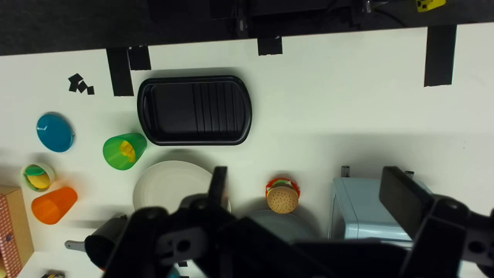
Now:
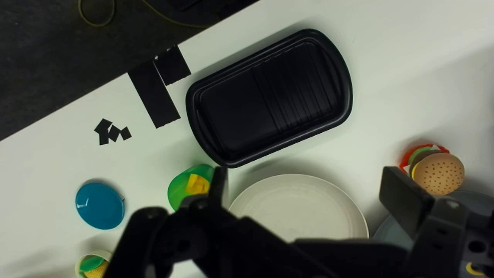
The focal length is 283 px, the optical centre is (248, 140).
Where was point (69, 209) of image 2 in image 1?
[30, 128]
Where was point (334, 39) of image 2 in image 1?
[252, 88]
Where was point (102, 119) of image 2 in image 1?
[77, 74]
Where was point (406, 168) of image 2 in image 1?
[268, 188]
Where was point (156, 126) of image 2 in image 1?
[115, 95]
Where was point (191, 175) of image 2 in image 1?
[125, 140]
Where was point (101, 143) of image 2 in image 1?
[70, 89]
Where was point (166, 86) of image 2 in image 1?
[131, 70]
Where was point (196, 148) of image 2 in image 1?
[136, 121]
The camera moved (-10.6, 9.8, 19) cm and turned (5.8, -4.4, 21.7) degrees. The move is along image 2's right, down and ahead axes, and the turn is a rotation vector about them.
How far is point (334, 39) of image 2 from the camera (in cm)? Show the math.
In image 1: (252, 88)
Lens distortion: small
With the camera's turn undone = (252, 88) rotated by (-5.8, 4.4, -21.7) degrees = (259, 115)
Parallax in y = 115 - 39 = 76 px
Pixels from centre = 115 - 140 = -25 px
Depth = (focal length · move down - pixels from centre · move ahead) / parallax = (283 · 9.8 - (-25) · 19) / 76 = (2773.4 - (-475)) / 76 = 3248.4 / 76 = 42.7 cm
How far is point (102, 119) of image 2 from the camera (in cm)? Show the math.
In image 1: (77, 74)
Lens distortion: small
With the camera's turn undone = (77, 74) rotated by (-5.8, 4.4, -21.7) degrees = (100, 165)
Parallax in y = 165 - 119 = 46 px
Pixels from centre = 165 - 140 = 25 px
Depth = (focal length · move down - pixels from centre · move ahead) / parallax = (283 · 9.8 - 25 · 19) / 46 = (2773.4 - 475) / 46 = 2298.4 / 46 = 50.0 cm
